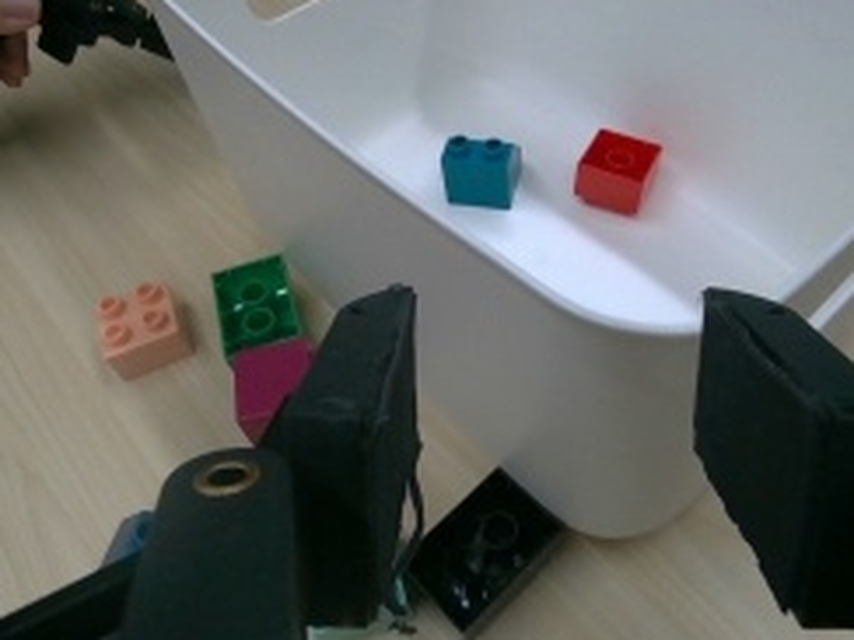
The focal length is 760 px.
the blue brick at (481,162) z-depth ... 0.347 m
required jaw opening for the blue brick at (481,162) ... 0.036 m
